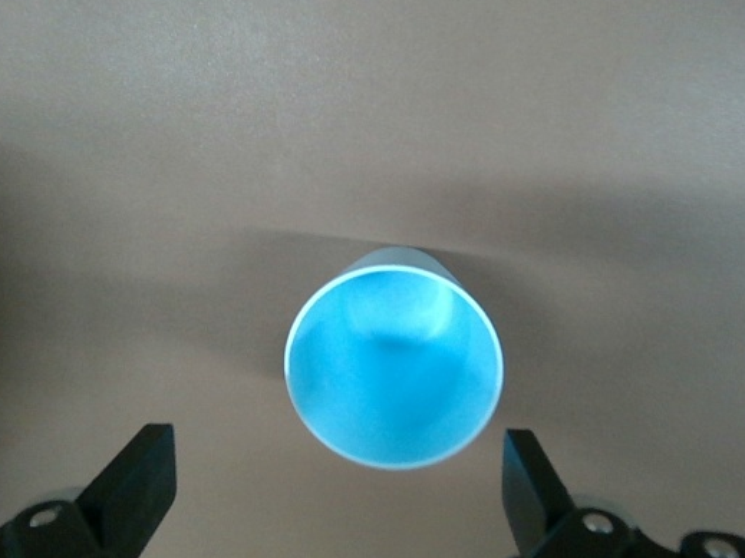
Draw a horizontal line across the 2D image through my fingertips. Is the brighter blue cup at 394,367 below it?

No

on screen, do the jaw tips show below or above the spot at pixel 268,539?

Above

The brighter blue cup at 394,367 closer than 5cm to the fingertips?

No

